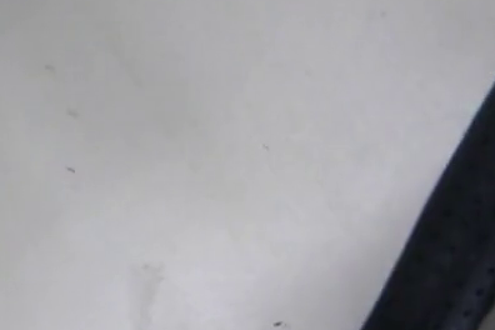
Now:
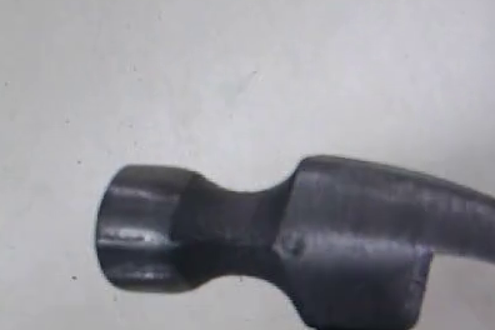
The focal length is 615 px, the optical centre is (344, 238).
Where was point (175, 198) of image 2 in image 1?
moved
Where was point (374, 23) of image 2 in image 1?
out of view
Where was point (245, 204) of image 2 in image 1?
moved
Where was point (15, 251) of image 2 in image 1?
out of view
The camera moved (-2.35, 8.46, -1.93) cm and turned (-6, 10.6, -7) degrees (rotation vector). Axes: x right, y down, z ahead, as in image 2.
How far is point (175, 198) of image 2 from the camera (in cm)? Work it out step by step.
In image 1: it moved, so can't triangulate
Depth ≈ 9.6 cm
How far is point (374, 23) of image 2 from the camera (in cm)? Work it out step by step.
In image 1: out of view, so can't triangulate
Depth ≈ 17.1 cm
